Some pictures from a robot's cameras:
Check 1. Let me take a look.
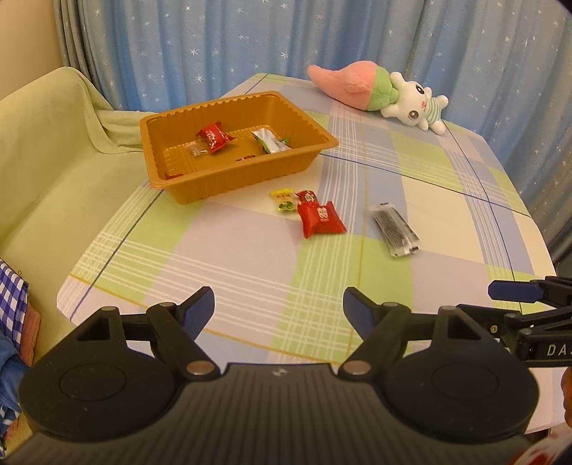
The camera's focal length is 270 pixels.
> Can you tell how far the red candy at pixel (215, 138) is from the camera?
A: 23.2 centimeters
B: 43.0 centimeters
B
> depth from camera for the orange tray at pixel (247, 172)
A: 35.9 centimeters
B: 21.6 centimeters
A
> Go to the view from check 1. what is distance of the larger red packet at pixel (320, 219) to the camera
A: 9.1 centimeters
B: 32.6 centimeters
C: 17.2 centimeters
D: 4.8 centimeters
B
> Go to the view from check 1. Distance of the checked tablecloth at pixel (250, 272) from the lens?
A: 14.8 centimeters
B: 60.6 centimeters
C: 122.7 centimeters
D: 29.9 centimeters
D
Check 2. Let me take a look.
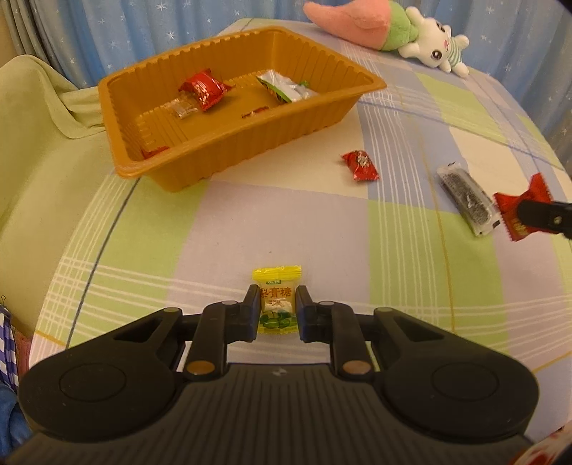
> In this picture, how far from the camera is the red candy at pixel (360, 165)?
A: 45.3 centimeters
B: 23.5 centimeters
B
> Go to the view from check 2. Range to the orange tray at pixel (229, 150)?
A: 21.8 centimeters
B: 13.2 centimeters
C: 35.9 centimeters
A
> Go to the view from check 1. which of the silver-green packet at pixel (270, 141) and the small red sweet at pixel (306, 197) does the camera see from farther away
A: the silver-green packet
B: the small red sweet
A
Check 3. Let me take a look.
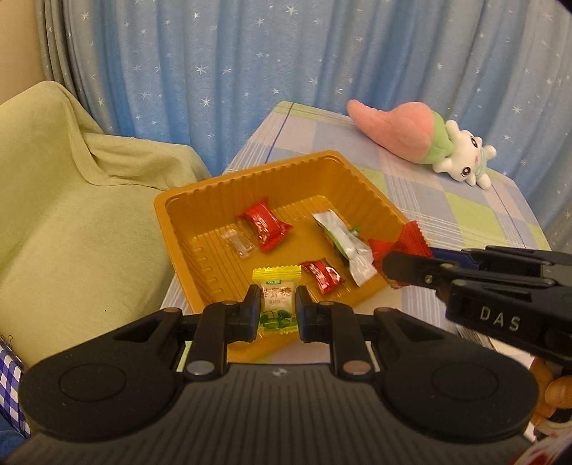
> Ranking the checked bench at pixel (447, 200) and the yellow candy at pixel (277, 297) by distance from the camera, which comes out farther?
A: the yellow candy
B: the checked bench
B
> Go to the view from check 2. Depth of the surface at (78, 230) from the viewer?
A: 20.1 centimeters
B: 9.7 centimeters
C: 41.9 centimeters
A
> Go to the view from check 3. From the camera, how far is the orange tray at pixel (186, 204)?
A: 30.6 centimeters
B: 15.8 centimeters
A
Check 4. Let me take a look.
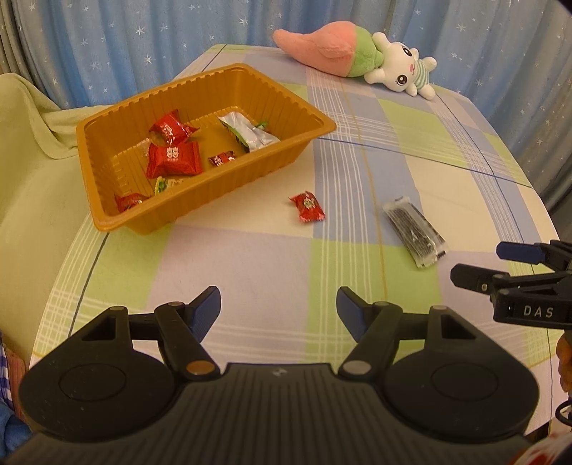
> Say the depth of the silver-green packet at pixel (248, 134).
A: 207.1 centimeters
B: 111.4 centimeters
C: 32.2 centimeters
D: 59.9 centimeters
C
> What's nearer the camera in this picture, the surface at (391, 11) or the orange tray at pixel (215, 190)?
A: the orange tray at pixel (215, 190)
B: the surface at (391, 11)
A
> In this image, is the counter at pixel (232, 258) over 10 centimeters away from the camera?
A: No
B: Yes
B
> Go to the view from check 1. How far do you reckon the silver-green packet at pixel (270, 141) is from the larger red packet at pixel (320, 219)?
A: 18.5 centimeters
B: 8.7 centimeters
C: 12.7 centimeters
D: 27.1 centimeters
A
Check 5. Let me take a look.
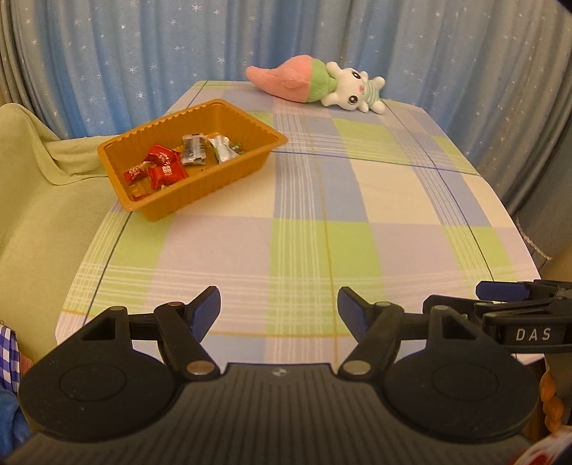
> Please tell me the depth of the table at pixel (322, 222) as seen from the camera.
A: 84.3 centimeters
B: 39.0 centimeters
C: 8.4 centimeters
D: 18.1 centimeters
B
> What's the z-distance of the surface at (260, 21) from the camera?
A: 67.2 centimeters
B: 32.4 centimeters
A
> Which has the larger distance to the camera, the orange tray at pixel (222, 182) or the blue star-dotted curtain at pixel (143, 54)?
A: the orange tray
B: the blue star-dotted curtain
B
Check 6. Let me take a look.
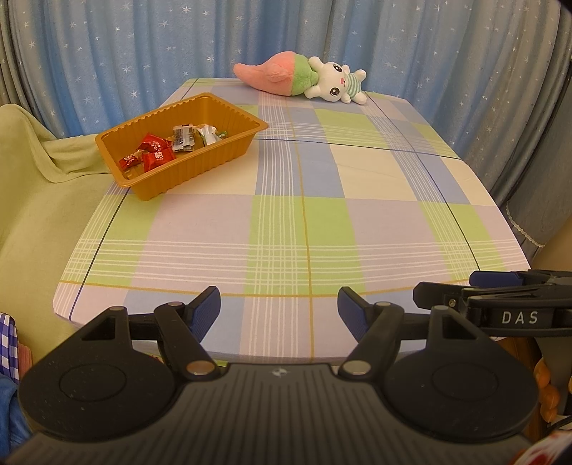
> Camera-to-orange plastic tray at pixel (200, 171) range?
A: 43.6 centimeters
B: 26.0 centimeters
A
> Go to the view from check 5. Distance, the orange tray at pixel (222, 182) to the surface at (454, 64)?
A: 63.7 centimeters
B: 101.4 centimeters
B
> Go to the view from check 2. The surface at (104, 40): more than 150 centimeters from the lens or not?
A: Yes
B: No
B
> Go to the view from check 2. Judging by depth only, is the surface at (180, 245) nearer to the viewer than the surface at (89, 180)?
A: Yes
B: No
A
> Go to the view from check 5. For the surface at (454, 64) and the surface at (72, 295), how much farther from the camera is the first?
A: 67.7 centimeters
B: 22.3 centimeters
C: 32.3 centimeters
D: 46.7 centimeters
D
